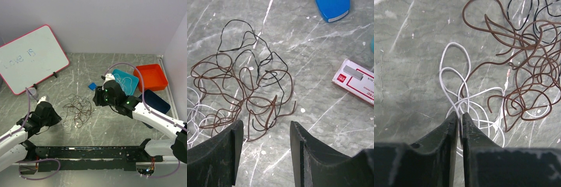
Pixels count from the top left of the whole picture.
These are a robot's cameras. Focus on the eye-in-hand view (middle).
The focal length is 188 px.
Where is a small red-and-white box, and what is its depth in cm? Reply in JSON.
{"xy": [363, 82], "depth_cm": 25.3}
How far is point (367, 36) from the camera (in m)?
0.267
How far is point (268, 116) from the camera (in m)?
0.306
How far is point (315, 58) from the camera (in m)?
0.288
